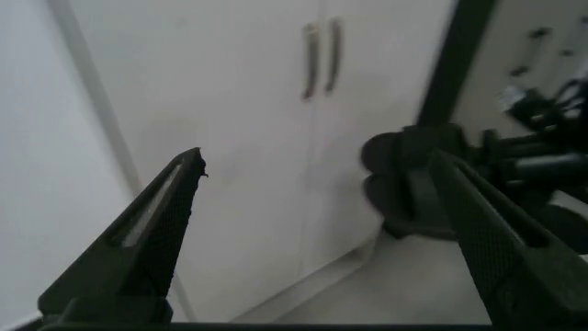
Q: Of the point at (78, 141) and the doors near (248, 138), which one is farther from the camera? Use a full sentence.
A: Comparing the point at (78, 141) and the doors near (248, 138), the more distant object is the doors near (248, 138).
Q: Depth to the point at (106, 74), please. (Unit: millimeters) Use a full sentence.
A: Seen from the camera, the point at (106, 74) lies at a depth of 183 mm.
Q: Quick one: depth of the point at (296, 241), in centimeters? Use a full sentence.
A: The point at (296, 241) sits 42.5 cm from the camera.
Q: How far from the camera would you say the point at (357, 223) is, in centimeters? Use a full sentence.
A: Seen from the camera, the point at (357, 223) lies at a depth of 51.6 cm.
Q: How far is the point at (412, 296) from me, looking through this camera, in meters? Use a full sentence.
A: In this image, the depth of the point at (412, 296) is roughly 0.726 m.
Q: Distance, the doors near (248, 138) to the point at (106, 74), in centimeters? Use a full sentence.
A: The actual distance between the doors near (248, 138) and the point at (106, 74) is close to 12.4 cm.
